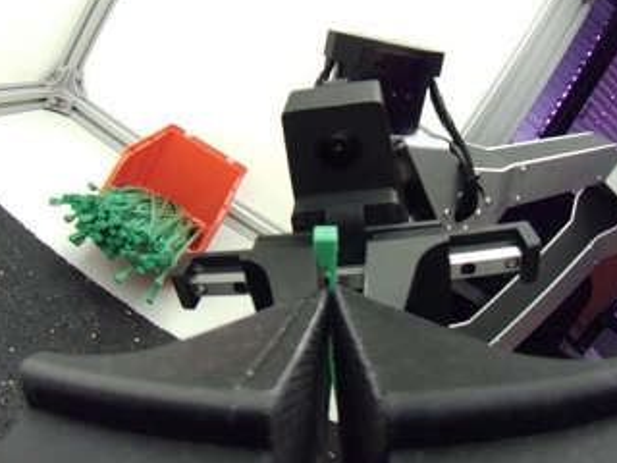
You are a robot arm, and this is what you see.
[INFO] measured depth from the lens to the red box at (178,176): 656 mm
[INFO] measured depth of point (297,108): 171 mm
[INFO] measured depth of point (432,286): 167 mm
